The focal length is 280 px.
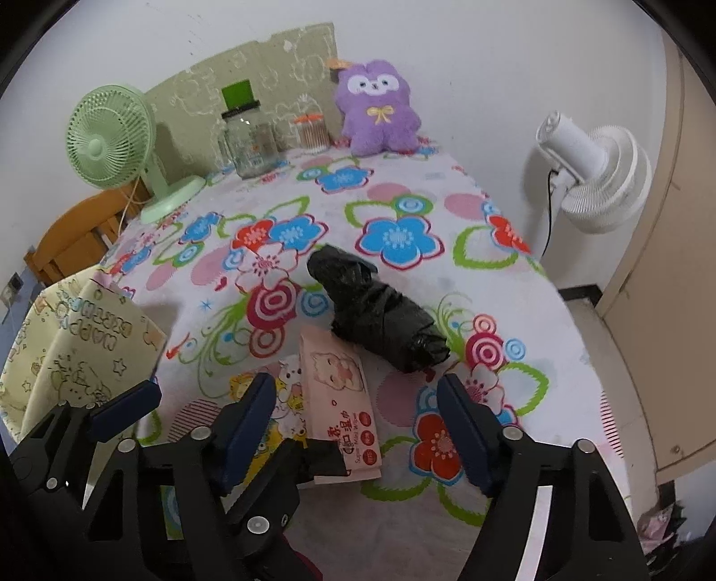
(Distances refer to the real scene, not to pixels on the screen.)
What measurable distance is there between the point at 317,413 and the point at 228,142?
47.8 centimetres

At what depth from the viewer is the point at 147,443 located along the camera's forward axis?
0.477ft

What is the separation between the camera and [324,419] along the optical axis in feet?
0.407

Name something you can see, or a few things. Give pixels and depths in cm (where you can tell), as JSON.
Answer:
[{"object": "purple plush", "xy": [381, 107], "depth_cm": 36.7}, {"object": "pink tissue pack", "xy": [339, 392], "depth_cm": 13.9}, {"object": "wooden chair", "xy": [75, 233]}, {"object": "white fan", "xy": [596, 179]}]

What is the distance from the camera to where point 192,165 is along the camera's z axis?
0.519 meters

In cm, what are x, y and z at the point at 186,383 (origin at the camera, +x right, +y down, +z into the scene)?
(-13.0, 6.0, 17.8)

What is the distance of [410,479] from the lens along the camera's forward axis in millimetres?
122

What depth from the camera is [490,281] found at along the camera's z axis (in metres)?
0.200

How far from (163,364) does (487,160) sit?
28.79 inches

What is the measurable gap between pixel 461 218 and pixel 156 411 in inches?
13.04

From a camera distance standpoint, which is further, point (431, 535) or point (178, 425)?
point (178, 425)

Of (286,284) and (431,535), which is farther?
(286,284)

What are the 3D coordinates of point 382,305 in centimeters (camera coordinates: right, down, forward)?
(1.6, 0.0, 16.6)

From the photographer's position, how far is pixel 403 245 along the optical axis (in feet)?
0.796

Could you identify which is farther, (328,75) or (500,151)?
(500,151)

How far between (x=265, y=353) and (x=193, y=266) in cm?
17.4

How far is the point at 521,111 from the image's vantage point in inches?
17.28

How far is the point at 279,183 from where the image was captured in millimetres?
391
